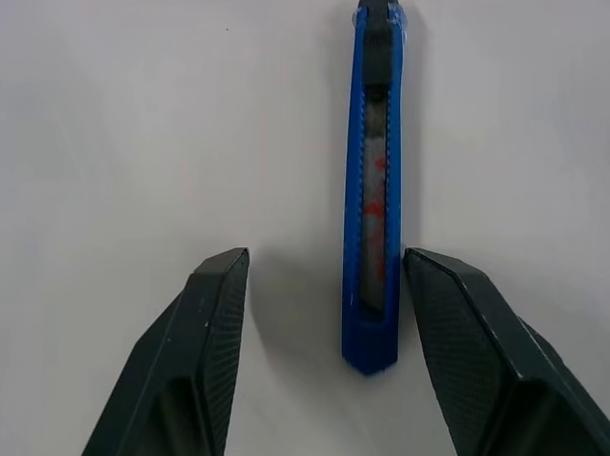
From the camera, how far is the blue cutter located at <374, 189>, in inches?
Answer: 4.0 in.
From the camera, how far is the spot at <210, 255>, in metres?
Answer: 0.109 m.
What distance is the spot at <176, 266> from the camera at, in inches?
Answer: 4.3 in.
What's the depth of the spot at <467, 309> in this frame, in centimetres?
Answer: 6.8 cm.
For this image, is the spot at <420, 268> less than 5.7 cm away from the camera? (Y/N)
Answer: N.
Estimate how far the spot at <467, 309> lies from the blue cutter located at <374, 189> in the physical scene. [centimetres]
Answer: 4.4 cm.
